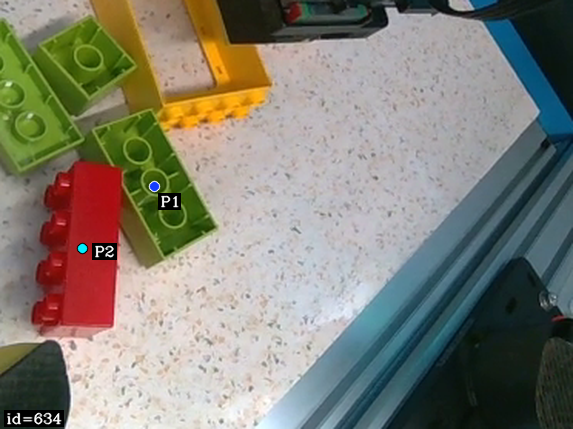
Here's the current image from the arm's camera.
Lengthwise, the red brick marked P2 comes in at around 6.4 cm.
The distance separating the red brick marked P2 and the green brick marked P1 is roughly 5.3 cm.
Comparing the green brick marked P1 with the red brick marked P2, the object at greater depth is the green brick.
